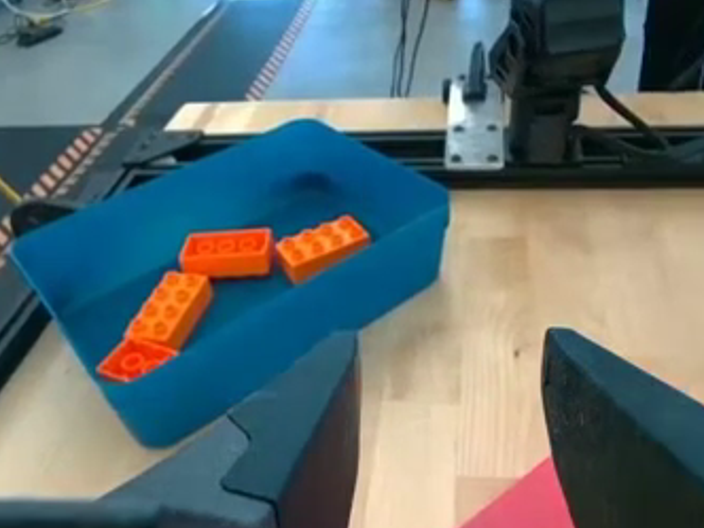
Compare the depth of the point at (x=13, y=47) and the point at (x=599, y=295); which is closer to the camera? The point at (x=599, y=295).
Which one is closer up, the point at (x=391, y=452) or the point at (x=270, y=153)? The point at (x=391, y=452).
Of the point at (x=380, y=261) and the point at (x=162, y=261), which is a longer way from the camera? The point at (x=162, y=261).
